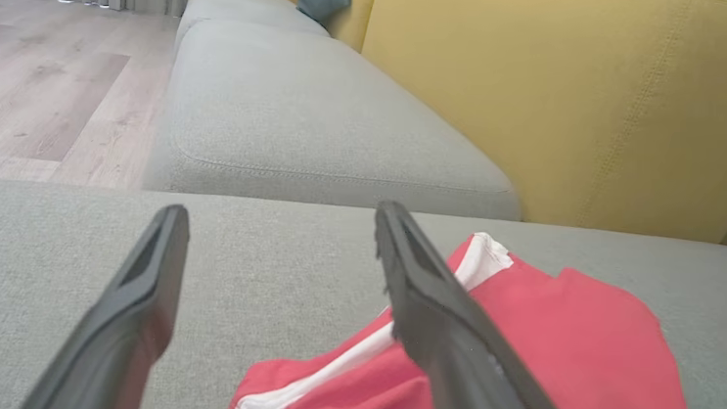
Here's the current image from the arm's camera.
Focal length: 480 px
Give me the depth of the point at 557,124. Answer in centimeters. -> 78.3 centimeters.
Give me the depth of the point at 109,159. Answer in centimeters. -> 119.0 centimeters.
Give me the depth of the point at 182,72. Answer in centimeters. -> 94.2 centimeters.
Give me the depth of the point at 4,137. Answer in centimeters. -> 114.5 centimeters.
Give me the depth of the point at 100,273. Answer in centimeters. -> 30.4 centimeters.
